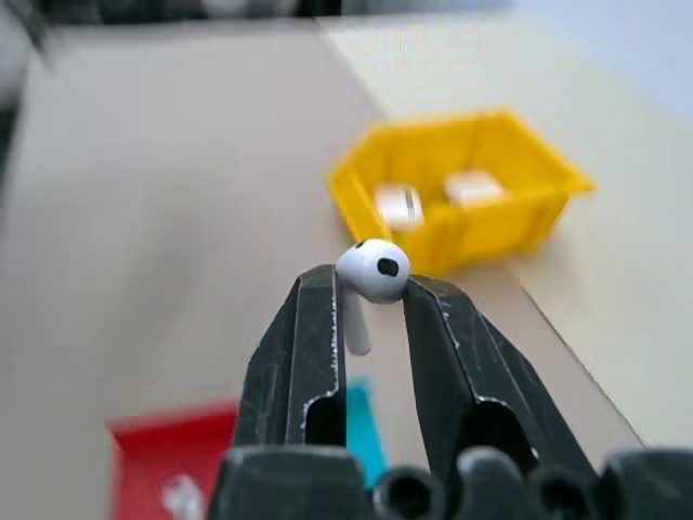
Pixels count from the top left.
- Need depth of the glossy white stemmed earbud seen at (x=371, y=273) from the camera.
- Looks like 9.6cm.
- Need depth of the spot at (x=624, y=352) from the camera.
- Looks like 32.1cm.
- Need depth of the spot at (x=622, y=346) from the camera.
- Looks like 32.5cm.
- Need depth of the spot at (x=379, y=189) from the camera.
- Looks like 38.3cm.
- Need depth of the spot at (x=644, y=364) from the camera.
- Looks like 31.5cm.
- Need depth of the spot at (x=674, y=421) from the camera.
- Looks like 28.5cm.
- am i right that the spot at (x=419, y=125) is further from camera than the spot at (x=607, y=405)
- yes
